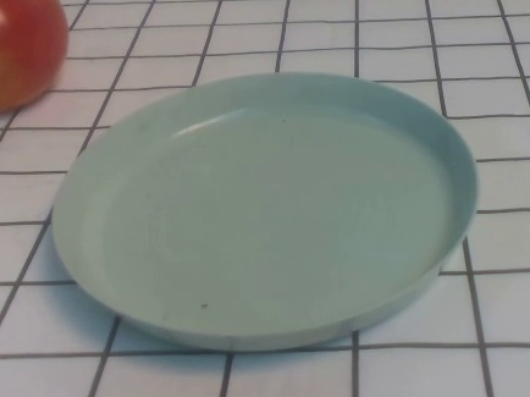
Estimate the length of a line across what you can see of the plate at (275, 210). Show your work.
Physical size ~ 18.6 cm
Opposite edges: (54, 230), (476, 194)
Apparent size = sqrt((476 - 54)**2 + (230 - 194)**2) = 424 px
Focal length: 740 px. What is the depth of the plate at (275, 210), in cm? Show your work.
Depth = focal length * physical size / apparent size = 740 * 18.6 / 424 = 32.5 cm
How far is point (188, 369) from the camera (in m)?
0.287
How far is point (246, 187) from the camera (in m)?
0.364
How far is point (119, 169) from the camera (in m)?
0.370
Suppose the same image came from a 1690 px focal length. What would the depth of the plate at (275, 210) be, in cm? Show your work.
Depth = focal length * physical size / apparent size = 1690 * 18.6 / 424 = 74.1 cm
